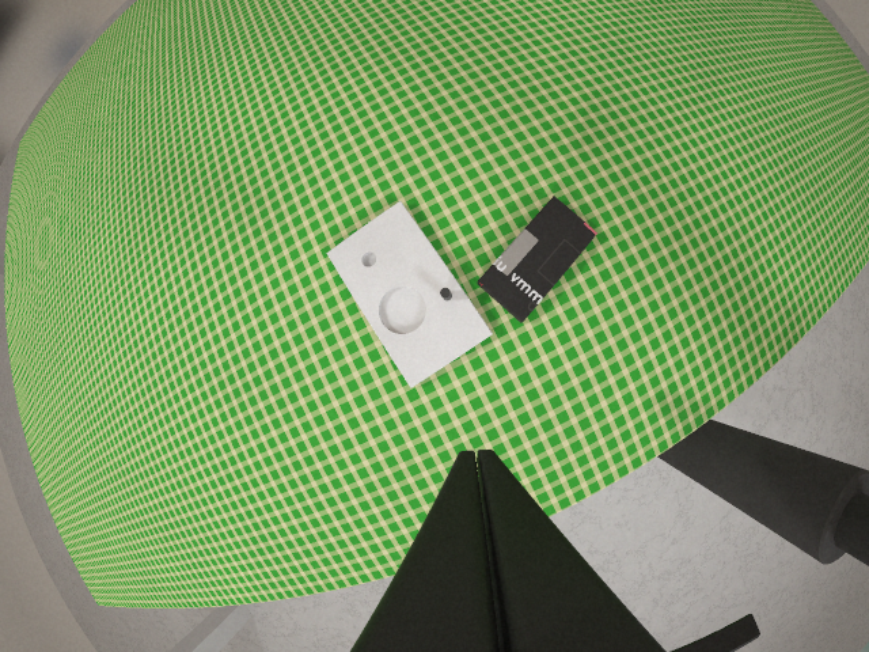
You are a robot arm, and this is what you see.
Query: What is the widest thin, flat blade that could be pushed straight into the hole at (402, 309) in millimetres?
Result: 25
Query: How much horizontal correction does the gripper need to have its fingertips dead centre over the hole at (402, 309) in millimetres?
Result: 62
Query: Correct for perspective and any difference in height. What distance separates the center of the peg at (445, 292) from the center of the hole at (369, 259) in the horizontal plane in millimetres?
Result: 47
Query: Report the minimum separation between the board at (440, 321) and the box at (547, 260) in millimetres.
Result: 8
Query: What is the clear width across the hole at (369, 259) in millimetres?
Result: 8
